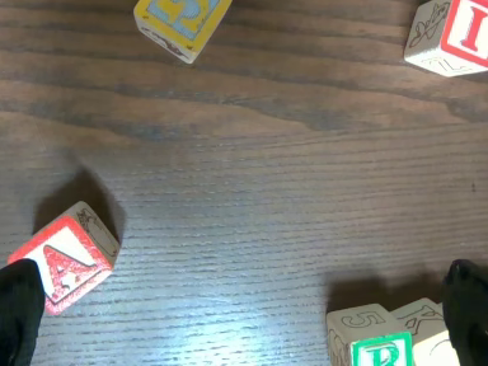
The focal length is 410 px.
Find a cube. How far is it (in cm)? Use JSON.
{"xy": [65, 261], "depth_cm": 16.1}
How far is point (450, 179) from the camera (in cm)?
22.3
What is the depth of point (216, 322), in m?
0.204
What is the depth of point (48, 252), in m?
0.160
